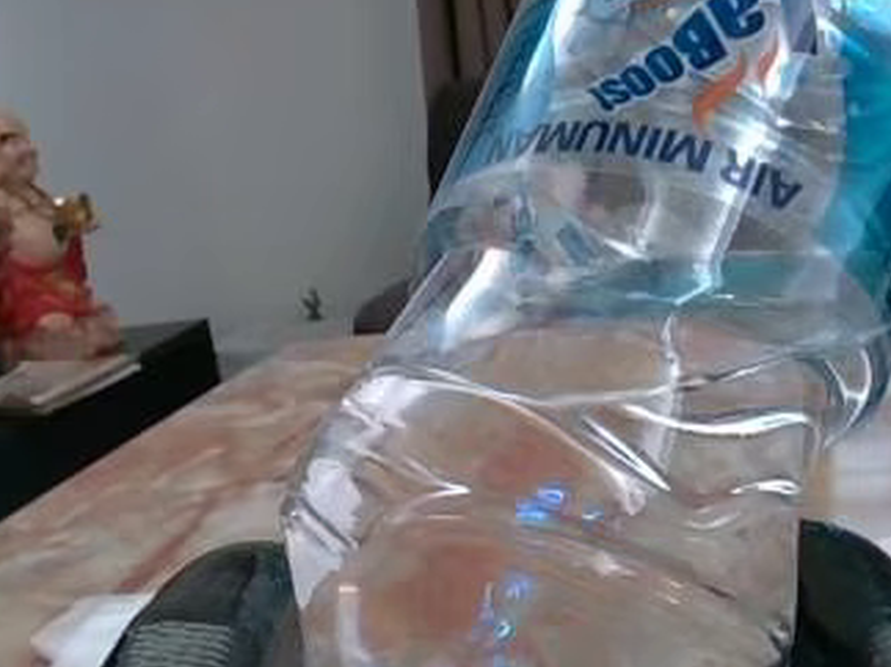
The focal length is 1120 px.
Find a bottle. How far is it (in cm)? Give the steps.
Location: (768, 37)
Endpoints: (391, 333), (800, 483)
Size in pixels = √((800 − 391)² + (483 − 333)²) = 436 px
Real size ≈ 4.0 cm
Depth = focal length × real size ÷ size in pixels = 1120 × 4.0 ÷ 436 = 10.3 cm
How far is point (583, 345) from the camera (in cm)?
9.6
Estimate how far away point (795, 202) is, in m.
0.096
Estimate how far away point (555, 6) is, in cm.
11.0
